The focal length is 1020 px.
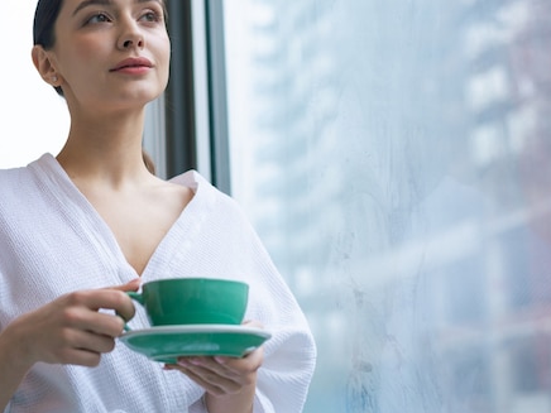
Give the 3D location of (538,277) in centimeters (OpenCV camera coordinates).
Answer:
(30, 8, 116)

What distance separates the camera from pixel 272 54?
2082mm

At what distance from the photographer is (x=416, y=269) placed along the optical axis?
4.84ft

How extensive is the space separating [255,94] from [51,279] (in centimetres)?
97

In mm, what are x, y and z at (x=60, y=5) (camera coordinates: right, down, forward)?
(-316, -295, 1479)

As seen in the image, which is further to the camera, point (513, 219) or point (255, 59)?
point (255, 59)

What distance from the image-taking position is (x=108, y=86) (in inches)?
55.2

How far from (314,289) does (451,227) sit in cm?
52

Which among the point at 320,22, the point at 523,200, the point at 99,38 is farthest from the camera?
the point at 320,22

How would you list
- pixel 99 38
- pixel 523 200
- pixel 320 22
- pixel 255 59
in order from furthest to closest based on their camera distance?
pixel 255 59, pixel 320 22, pixel 99 38, pixel 523 200

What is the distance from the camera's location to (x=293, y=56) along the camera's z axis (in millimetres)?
1955

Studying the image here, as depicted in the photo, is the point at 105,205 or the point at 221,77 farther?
the point at 221,77

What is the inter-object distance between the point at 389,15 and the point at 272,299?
47 cm

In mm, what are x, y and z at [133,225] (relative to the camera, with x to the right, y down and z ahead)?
(-202, 27, 1441)

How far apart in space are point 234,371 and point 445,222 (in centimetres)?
41

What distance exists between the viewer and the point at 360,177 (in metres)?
1.65

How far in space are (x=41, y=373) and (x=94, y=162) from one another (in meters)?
0.35

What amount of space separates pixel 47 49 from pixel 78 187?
0.71ft

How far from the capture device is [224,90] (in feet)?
7.73

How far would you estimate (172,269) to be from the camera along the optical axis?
4.51 ft

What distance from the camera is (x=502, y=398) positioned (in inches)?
48.8

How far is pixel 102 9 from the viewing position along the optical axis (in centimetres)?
144

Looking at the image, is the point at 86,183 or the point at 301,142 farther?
the point at 301,142
